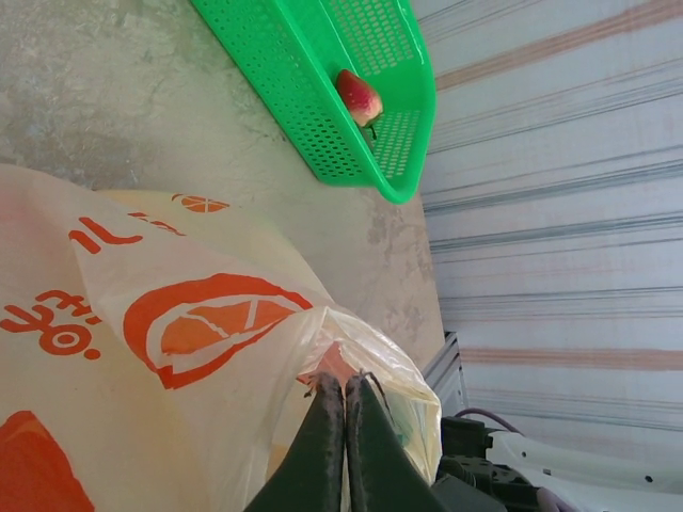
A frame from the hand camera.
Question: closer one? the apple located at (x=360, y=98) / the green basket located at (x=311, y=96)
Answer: the green basket

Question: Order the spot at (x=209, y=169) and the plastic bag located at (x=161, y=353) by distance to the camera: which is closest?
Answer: the plastic bag located at (x=161, y=353)

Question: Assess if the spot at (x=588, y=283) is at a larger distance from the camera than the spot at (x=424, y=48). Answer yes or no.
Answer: yes

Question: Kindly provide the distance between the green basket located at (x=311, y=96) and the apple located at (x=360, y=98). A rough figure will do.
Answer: 14 cm

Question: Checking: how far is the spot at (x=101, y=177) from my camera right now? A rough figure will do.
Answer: 28 cm

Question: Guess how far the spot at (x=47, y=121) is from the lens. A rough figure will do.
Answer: 25 cm

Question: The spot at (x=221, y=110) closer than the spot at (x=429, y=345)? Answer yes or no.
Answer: yes

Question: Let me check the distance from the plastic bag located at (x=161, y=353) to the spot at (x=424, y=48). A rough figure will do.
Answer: 54 cm

